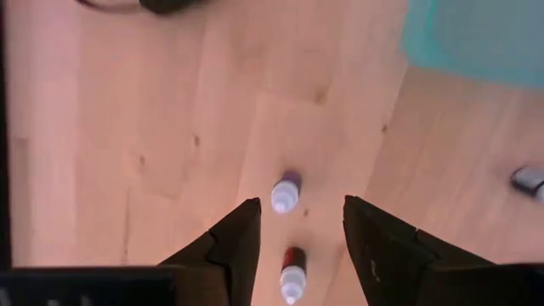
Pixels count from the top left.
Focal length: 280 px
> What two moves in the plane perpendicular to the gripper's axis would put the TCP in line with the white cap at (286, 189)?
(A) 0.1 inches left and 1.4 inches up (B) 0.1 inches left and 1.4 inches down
B
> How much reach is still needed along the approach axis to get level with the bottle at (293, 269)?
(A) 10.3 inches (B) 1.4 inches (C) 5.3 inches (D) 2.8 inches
D
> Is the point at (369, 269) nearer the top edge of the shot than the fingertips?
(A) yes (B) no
B
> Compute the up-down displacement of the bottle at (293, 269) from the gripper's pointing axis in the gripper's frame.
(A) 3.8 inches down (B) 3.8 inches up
A
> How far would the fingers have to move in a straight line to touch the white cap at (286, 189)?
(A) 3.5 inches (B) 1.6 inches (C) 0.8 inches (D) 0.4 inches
A
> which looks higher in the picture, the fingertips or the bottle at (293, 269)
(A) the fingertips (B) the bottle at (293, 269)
A
